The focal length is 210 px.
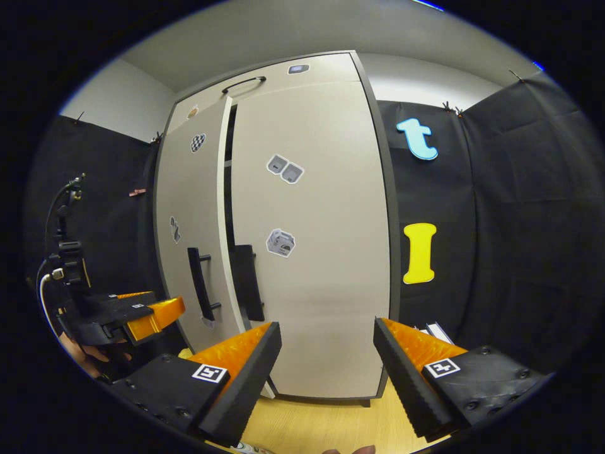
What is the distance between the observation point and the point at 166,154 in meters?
0.387

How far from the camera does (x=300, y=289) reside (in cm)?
30.8

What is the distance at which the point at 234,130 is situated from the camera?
337 millimetres

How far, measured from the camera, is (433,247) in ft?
2.658

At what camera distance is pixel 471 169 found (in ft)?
2.455

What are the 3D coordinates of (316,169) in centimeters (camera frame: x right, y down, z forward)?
(2.0, -10.1, 30.1)

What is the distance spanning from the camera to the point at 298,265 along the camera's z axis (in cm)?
30.8

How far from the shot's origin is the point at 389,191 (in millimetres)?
276

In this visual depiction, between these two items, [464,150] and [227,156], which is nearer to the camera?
[227,156]

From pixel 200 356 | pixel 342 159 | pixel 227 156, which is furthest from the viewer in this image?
pixel 227 156

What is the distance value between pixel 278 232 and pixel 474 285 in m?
1.070

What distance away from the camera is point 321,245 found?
0.985ft

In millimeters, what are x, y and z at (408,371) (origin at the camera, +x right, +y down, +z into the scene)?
(46, 74, 59)

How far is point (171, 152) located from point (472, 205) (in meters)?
1.234

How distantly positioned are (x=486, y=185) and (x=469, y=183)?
0.104m

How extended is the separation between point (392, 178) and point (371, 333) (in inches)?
11.40

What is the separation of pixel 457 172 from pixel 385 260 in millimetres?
896

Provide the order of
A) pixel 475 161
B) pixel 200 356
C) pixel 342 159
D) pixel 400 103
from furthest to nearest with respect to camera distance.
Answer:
pixel 400 103, pixel 475 161, pixel 342 159, pixel 200 356

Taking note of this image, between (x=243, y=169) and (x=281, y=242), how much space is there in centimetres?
15.7

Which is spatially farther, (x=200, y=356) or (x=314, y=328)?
(x=314, y=328)

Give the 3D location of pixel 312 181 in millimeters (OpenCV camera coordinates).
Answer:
(15, -79, 302)

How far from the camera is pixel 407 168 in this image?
0.830 m

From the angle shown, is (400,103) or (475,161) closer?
(475,161)
